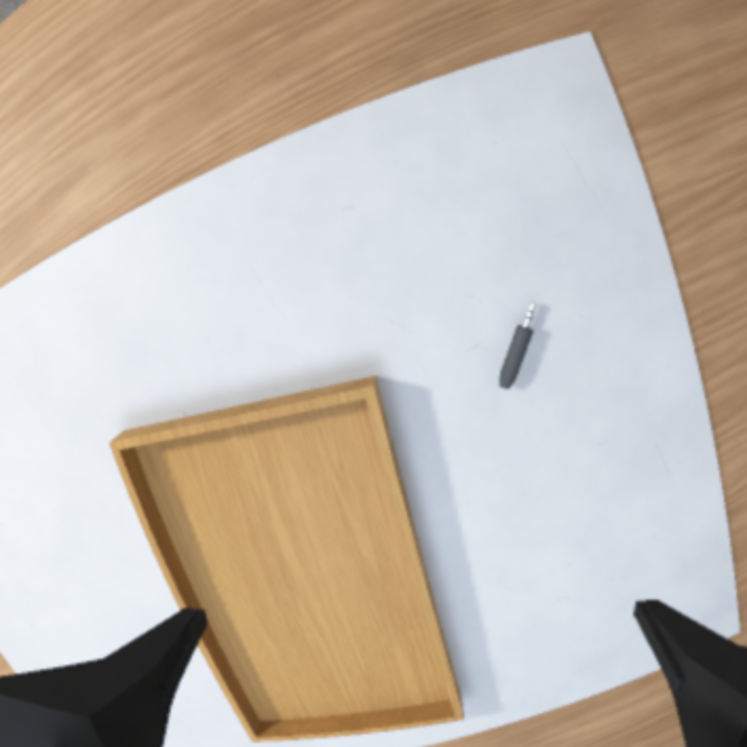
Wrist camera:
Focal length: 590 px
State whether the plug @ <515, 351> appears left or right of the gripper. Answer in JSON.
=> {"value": "right"}
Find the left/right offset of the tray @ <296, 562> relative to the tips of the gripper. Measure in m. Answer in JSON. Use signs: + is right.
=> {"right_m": -0.076}
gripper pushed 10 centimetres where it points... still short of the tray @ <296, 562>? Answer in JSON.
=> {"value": true}
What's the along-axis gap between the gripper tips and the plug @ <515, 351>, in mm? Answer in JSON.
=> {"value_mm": 202}
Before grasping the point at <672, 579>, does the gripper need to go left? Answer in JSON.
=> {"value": false}
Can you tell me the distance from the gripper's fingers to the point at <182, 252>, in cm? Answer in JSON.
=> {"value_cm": 25.9}
